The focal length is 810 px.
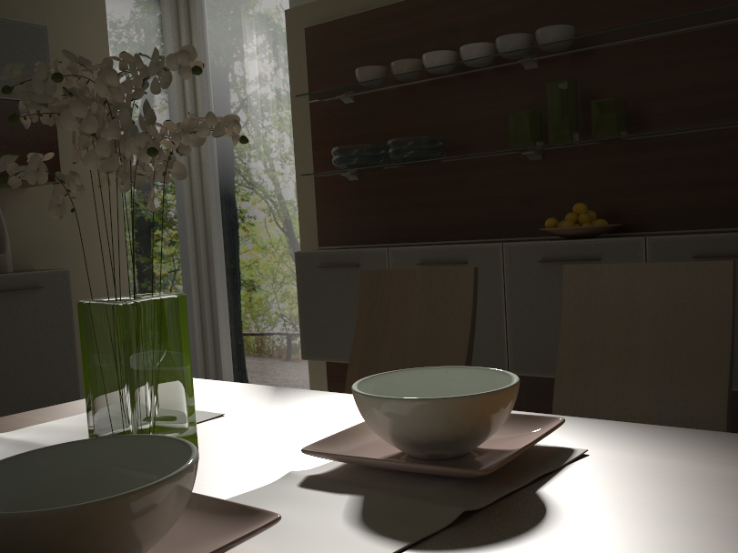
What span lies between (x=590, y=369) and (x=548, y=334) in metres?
1.65

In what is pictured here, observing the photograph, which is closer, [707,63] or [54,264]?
[707,63]

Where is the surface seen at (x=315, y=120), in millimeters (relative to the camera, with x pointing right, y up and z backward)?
(-296, 861, -4487)

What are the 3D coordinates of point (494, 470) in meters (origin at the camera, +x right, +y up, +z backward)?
(0.15, -0.23, -0.95)

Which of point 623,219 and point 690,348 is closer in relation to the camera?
point 690,348

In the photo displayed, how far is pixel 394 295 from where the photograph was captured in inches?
80.8

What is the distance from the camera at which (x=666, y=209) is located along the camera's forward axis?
331 centimetres

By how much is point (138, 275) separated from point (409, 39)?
224 cm

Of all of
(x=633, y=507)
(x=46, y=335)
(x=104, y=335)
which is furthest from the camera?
(x=46, y=335)

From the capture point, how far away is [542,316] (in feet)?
10.9

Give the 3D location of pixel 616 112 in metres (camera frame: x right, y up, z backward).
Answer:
(0.99, 0.66, -3.21)

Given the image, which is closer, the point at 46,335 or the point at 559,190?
the point at 559,190

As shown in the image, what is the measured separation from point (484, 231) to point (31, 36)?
7.95ft

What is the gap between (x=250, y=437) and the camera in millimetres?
1319

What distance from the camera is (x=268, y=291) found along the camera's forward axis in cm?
506

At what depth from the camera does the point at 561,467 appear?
1050 millimetres

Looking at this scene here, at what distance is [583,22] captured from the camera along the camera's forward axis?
11.4ft

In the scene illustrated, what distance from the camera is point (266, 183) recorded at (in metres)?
5.00

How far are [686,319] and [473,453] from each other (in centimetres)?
71

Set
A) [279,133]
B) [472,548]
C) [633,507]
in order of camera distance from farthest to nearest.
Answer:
[279,133], [633,507], [472,548]

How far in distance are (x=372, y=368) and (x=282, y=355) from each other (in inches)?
120

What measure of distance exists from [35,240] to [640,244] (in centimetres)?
314

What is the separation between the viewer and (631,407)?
1616 mm
